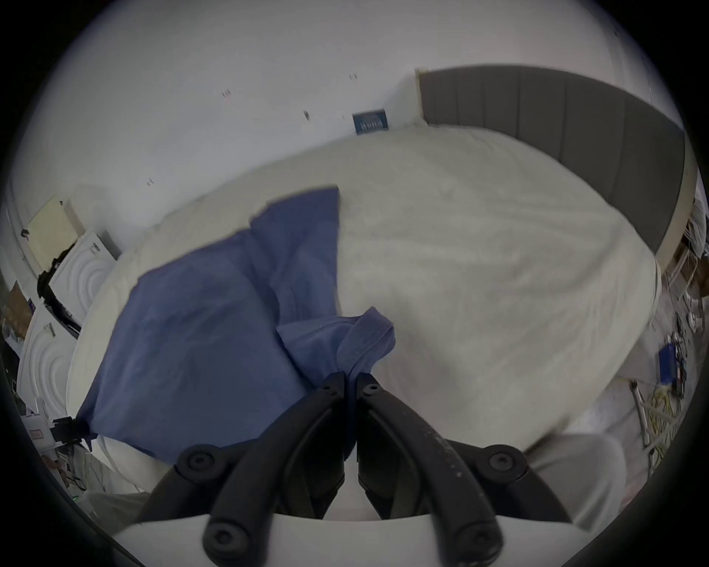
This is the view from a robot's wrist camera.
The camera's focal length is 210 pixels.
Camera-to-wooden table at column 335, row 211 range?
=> There isn't a wooden table in this view.
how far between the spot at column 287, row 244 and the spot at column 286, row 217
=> approximately 6.1 cm
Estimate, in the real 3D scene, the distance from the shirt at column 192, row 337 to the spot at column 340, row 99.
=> approximately 114.5 cm
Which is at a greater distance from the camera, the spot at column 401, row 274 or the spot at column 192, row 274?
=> the spot at column 192, row 274
